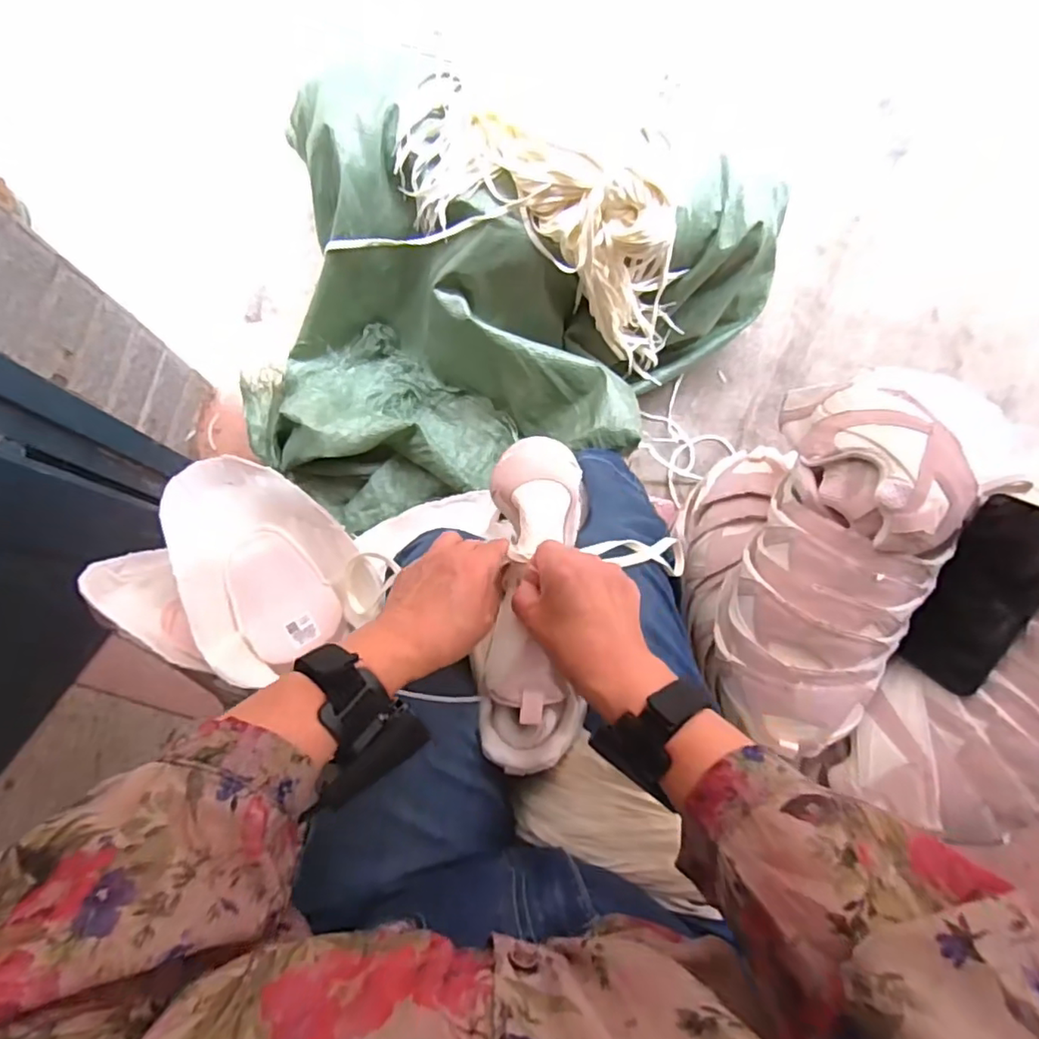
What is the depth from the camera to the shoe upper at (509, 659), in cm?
45.9
